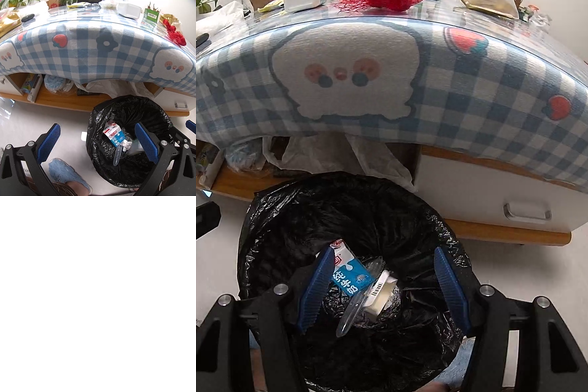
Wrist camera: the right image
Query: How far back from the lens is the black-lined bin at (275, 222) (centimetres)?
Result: 23
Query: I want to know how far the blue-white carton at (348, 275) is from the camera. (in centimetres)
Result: 37
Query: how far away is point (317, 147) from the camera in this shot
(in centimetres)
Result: 29
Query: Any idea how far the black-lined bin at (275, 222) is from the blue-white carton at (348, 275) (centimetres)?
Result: 19
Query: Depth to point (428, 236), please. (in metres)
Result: 0.26
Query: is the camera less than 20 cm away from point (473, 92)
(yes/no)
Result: Yes.
